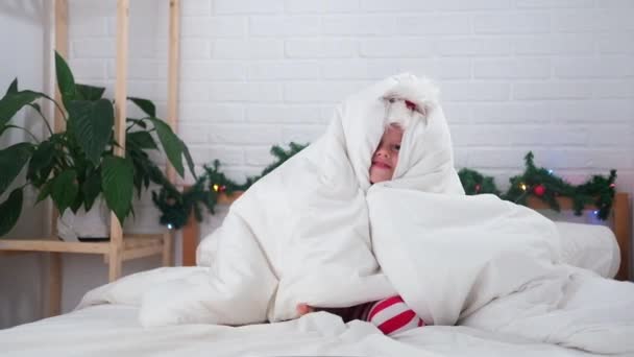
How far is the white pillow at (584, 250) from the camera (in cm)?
245.5
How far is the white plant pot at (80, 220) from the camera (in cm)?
267.8
